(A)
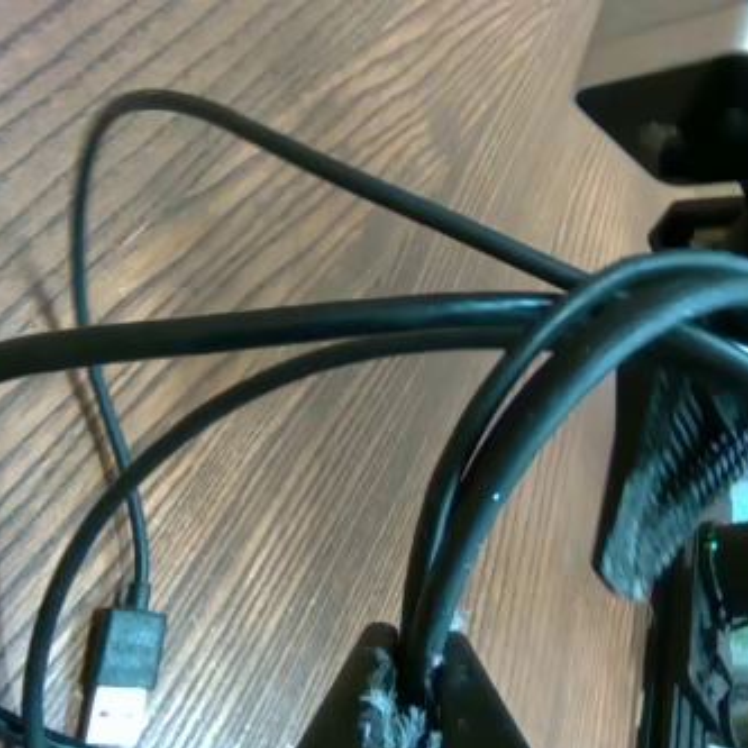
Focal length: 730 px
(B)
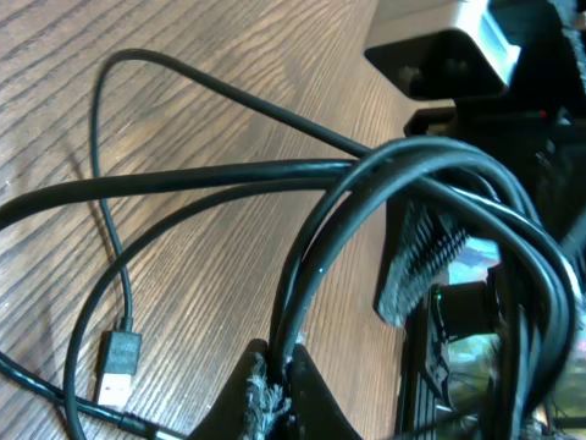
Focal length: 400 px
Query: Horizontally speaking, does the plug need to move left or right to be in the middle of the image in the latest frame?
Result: right
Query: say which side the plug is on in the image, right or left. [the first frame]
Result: left
